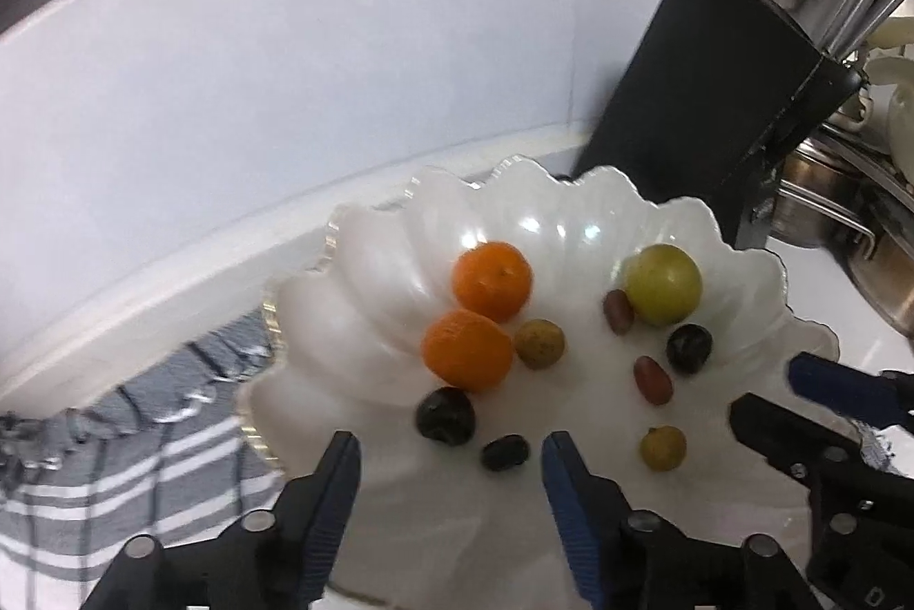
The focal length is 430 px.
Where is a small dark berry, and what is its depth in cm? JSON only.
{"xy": [505, 453], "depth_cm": 18.2}
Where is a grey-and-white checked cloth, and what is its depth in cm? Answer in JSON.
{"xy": [111, 484], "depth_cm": 18.5}
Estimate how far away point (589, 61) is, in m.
0.30
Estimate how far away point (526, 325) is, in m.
0.22
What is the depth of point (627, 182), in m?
0.25
